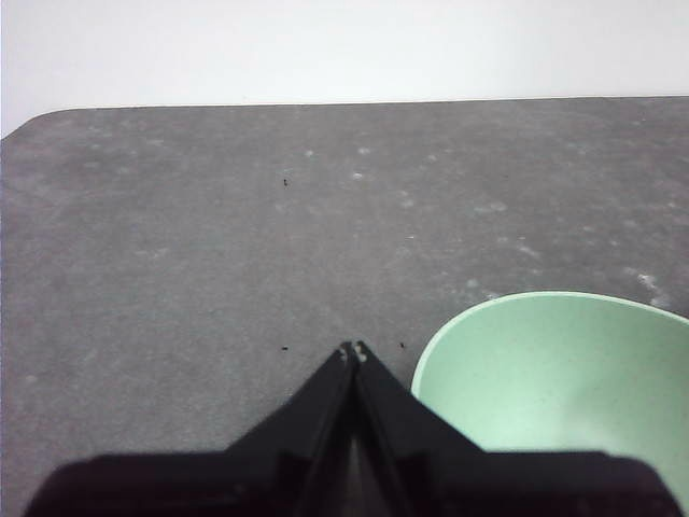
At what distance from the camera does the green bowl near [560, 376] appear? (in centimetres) 24.2 cm.
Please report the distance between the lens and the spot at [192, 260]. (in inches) 15.4 in.
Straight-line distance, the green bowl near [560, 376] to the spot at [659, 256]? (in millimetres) 223 mm.
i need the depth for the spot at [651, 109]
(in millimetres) 750 mm.
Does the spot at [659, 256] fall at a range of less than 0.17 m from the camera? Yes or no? No.
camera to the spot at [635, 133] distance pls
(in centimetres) 65.7 cm.
